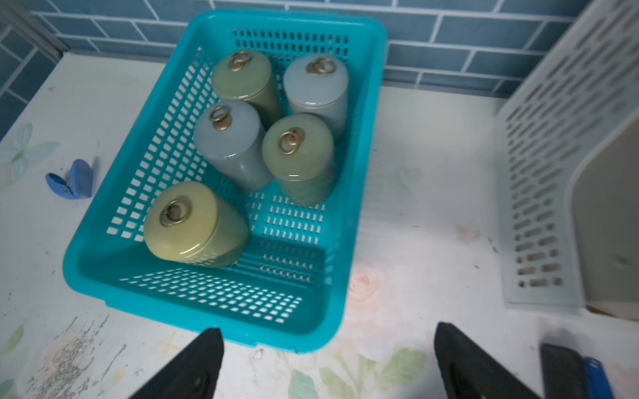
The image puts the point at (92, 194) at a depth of 0.365 m.
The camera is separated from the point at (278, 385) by 0.257 m.
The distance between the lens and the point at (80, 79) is 0.463 m.
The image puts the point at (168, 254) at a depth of 0.217 m.
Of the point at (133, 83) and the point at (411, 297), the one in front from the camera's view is the point at (411, 297).
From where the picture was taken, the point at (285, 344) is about 0.176 m away.
